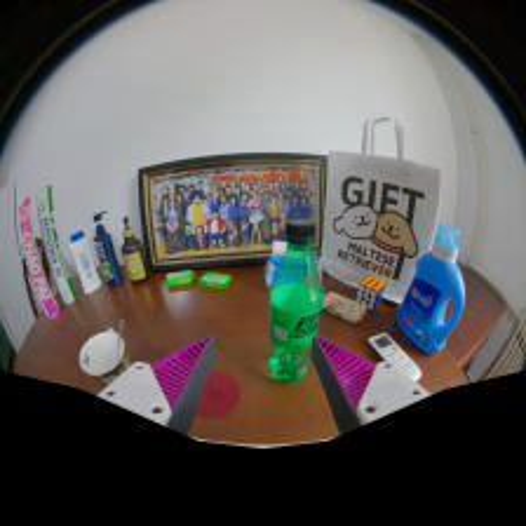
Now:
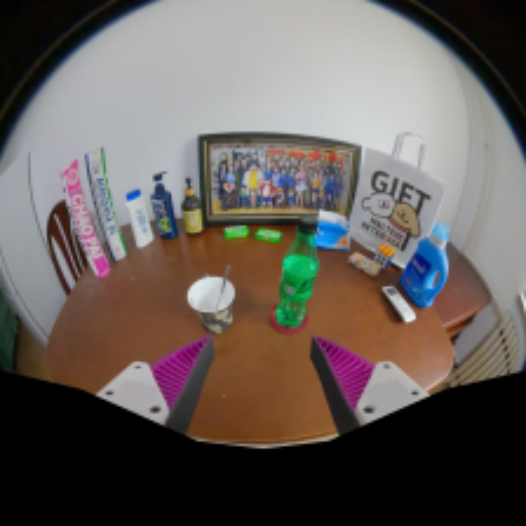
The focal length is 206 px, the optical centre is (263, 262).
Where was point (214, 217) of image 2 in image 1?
[160, 262]
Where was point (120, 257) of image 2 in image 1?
[69, 301]
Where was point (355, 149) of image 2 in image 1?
[320, 160]
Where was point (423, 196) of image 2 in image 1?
[414, 195]
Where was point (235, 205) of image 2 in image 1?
[181, 246]
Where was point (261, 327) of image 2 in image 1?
hidden
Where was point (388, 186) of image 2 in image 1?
[364, 195]
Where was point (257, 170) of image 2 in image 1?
[201, 202]
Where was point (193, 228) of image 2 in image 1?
[135, 275]
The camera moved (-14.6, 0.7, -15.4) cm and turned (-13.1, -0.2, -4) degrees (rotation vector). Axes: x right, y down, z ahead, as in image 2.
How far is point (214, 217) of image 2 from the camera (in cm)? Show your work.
Match in image 1: (160, 262)
Lens distortion: too large to triangulate
Depth ≈ 75.8 cm
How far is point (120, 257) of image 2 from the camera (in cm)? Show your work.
Match in image 1: (69, 301)
Lens distortion: too large to triangulate
Depth ≈ 59.5 cm
